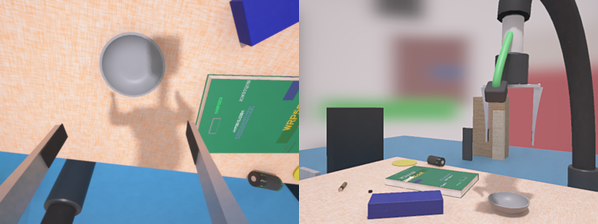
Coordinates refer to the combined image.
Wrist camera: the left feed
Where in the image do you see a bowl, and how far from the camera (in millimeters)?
(132,64), 221 millimeters

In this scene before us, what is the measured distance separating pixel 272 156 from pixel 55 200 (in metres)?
0.496

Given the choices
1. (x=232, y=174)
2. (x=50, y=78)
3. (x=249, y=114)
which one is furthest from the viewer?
(x=232, y=174)

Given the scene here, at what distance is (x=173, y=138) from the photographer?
1.001ft

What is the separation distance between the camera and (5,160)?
1266mm

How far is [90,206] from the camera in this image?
1694mm

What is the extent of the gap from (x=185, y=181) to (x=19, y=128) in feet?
4.826

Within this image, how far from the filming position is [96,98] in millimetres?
254

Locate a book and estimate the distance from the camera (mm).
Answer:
(250,114), 256 mm

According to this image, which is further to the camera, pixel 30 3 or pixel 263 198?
pixel 263 198

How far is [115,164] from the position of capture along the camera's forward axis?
52.53 inches

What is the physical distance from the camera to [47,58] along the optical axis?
0.217m

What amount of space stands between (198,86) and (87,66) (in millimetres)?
166

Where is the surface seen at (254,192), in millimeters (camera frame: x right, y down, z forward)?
(1064, 813, 1631)

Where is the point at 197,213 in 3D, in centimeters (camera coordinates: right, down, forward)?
(55.7, 117.6, 185.3)

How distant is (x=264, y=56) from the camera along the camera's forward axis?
22.5 centimetres

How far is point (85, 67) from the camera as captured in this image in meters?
0.225

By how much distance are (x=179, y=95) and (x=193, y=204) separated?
1.849 m

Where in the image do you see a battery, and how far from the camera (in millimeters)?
(264, 181), 344 millimeters

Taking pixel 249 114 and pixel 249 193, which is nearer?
pixel 249 114
